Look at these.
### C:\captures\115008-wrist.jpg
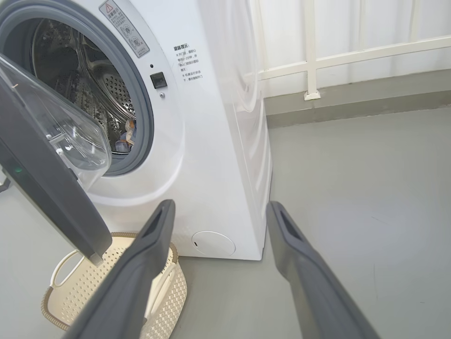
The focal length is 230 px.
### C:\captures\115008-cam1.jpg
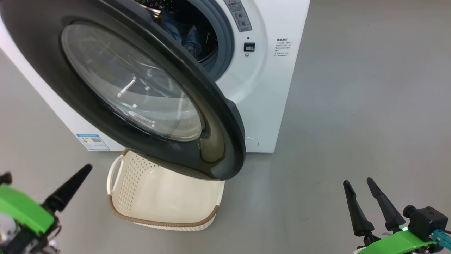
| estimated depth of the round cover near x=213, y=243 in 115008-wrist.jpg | 53.2 centimetres |
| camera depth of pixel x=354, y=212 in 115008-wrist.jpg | 61.4 centimetres |
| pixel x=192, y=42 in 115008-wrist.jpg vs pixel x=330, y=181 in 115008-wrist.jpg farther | pixel x=330, y=181 in 115008-wrist.jpg |
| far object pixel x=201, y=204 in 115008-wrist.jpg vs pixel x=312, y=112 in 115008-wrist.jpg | pixel x=312, y=112 in 115008-wrist.jpg |
